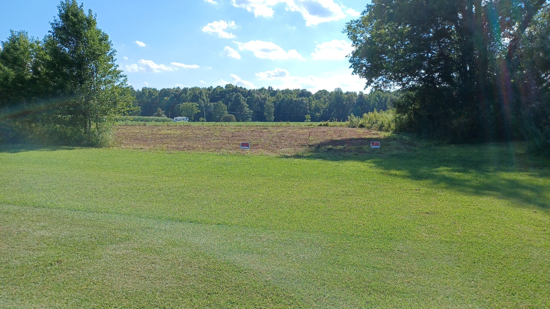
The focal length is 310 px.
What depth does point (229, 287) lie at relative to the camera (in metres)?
3.64

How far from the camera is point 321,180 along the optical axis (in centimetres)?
937

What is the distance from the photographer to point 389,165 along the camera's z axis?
12000mm

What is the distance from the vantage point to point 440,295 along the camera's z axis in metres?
3.48

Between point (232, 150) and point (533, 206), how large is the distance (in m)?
13.4

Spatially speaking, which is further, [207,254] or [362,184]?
[362,184]

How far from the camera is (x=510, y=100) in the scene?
15.6 m

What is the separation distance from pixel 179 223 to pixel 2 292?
2.56 metres

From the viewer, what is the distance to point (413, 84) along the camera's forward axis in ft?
75.0

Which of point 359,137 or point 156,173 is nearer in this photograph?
point 156,173

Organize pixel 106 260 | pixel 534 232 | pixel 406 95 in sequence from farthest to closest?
pixel 406 95 > pixel 534 232 > pixel 106 260

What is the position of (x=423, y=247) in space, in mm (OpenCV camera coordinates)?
(2233, 1400, 4641)

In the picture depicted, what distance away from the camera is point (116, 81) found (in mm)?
20047

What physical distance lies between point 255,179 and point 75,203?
15.4 ft

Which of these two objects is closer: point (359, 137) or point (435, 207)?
point (435, 207)

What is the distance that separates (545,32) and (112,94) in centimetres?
2296

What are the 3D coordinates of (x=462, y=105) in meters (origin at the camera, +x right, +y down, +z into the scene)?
(12.06, -3.17, 19.89)

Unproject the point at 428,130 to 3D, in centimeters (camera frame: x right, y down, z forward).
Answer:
(1071, -166, 2162)

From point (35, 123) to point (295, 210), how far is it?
21009 mm

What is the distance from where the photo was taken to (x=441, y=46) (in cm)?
2086

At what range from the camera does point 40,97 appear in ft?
64.5

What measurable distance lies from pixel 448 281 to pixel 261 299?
7.39ft

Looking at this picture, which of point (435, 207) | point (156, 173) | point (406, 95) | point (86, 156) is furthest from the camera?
point (406, 95)
